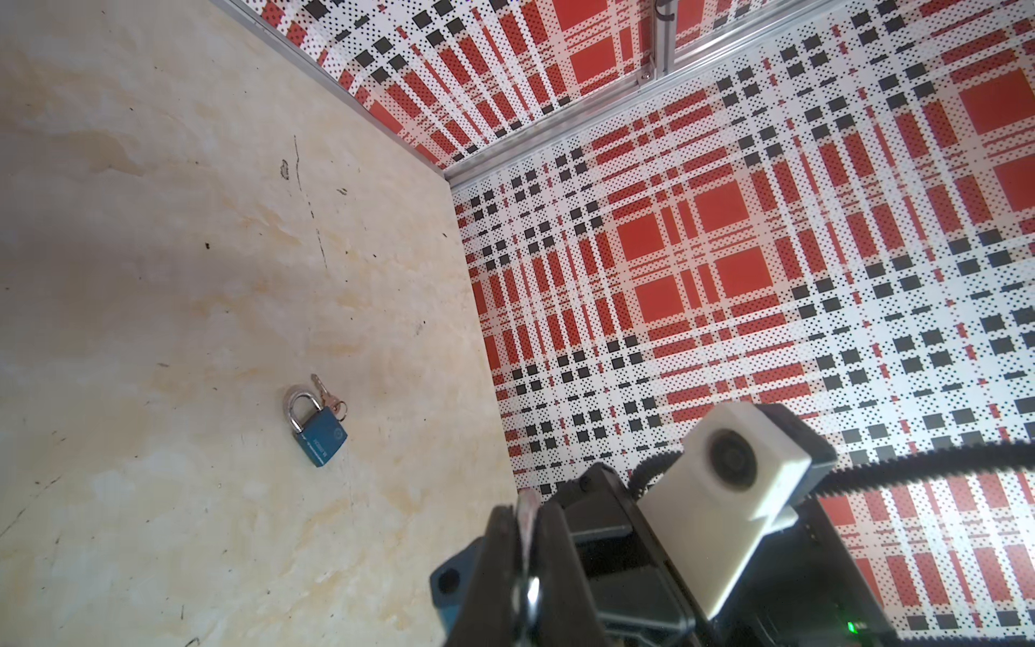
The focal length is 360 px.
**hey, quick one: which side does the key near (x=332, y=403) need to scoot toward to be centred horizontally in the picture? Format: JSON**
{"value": "right"}

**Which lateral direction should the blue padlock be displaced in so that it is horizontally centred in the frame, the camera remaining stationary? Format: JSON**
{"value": "right"}

